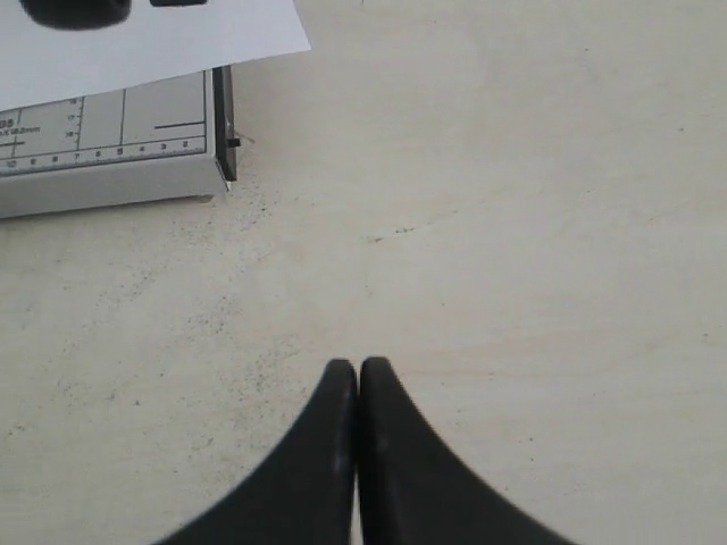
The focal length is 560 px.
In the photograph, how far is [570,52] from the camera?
0.334 meters

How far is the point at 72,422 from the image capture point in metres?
0.250

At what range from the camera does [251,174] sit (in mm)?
304

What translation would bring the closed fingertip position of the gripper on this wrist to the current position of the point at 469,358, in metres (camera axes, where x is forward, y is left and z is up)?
(0.135, -0.050, -0.018)

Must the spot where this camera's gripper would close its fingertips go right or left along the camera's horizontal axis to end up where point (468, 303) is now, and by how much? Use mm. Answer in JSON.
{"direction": "right", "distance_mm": 52}

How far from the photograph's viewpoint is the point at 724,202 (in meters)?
0.286

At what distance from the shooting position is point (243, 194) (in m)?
0.298

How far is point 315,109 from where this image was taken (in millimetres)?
321

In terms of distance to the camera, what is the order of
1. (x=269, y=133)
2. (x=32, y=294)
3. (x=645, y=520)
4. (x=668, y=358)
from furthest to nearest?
(x=269, y=133)
(x=32, y=294)
(x=668, y=358)
(x=645, y=520)

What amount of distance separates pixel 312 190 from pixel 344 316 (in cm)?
7.3

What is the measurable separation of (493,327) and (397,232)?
0.067m

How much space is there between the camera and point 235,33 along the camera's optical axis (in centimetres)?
29.8

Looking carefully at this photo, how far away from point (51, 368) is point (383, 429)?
22.9cm

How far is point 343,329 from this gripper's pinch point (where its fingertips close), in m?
0.144

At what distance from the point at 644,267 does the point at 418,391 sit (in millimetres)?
126

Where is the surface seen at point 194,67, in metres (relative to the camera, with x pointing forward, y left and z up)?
(0.287, 0.085, 0.092)

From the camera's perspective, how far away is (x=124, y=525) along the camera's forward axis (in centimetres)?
23.1

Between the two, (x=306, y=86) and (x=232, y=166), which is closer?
(x=232, y=166)

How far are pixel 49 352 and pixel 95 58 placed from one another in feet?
0.491

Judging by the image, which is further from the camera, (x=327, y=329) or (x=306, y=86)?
(x=306, y=86)

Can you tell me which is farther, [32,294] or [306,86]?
[306,86]

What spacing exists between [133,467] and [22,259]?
0.405 feet

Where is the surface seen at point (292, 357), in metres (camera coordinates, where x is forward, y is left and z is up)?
(0.259, 0.032, -0.050)

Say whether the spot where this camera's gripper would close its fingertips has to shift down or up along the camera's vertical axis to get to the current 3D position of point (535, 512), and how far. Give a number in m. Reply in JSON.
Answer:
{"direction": "down", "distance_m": 0.074}

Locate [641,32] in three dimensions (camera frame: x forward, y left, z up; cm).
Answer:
(33.9, -16.8, 13.0)

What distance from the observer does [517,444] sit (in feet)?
0.783

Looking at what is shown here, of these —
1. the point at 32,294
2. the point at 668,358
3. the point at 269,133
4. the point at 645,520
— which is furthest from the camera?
the point at 269,133
